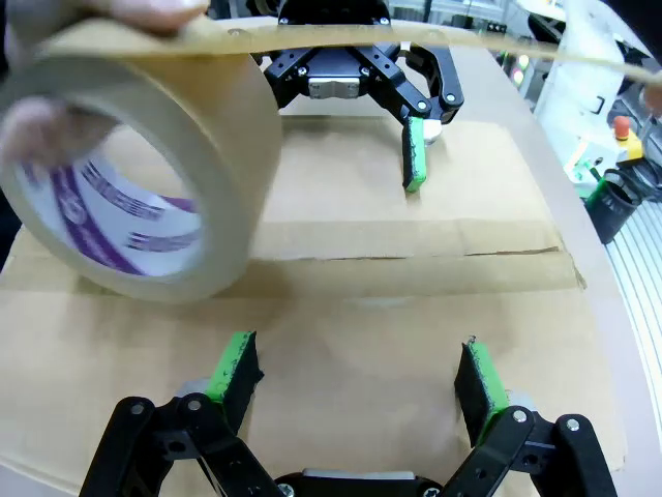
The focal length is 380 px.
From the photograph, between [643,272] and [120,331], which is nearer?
[120,331]

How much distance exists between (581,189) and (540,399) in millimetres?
581

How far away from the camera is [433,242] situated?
0.633 ft

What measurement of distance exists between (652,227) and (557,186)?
40.5 cm

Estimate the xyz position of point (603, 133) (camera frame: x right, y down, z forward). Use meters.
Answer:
(0.481, -0.213, 0.515)

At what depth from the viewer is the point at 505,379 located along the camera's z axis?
0.15 meters

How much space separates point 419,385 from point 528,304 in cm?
7.1

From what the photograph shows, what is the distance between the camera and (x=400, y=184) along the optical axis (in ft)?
0.72

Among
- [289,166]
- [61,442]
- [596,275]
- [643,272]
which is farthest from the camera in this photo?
[643,272]

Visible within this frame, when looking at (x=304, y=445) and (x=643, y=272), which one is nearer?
(x=304, y=445)

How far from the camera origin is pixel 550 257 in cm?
18.5

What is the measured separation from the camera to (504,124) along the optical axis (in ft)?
1.42

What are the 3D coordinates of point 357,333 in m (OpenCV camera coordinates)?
(0.012, 0.035, 0.163)

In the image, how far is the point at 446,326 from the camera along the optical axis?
0.17 metres

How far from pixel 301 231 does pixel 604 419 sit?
0.587ft

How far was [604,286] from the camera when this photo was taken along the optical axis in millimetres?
297

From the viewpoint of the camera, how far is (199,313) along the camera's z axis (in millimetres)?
168

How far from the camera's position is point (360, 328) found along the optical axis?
0.17 m

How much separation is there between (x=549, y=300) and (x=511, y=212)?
2.36 inches

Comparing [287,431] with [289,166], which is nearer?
[287,431]

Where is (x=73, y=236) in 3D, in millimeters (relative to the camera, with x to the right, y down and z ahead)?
(-117, -8, 143)

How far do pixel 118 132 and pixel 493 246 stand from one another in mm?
276

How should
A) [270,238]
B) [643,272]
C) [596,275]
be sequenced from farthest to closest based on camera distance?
[643,272] → [596,275] → [270,238]
